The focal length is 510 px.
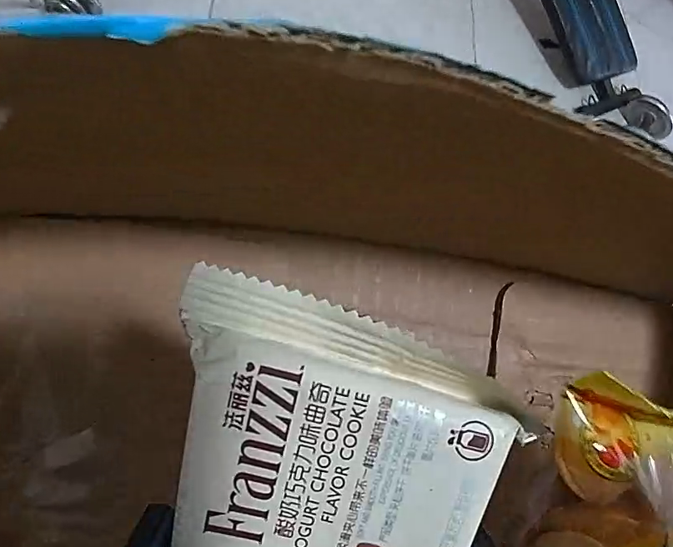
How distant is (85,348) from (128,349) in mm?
16

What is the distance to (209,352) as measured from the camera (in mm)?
87

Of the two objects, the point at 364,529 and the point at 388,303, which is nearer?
the point at 364,529

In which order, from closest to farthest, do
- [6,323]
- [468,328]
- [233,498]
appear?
1. [233,498]
2. [6,323]
3. [468,328]

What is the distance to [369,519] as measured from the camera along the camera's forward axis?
86 mm

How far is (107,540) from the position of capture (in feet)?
0.501

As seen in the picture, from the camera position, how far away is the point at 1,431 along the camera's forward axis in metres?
0.148

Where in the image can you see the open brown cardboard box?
(218, 143)

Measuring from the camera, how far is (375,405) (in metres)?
0.088

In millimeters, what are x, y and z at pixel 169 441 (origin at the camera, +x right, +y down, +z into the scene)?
(-58, 57, 164)

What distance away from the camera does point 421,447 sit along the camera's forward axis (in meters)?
0.089

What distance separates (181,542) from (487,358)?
145 millimetres

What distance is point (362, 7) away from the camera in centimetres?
95.0

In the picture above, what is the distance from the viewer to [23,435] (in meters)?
0.150

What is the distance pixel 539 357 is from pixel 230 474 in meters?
0.157

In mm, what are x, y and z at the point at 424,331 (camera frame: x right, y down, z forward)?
(34, 21, 192)

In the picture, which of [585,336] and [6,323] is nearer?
[6,323]

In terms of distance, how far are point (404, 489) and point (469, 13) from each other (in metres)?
1.168
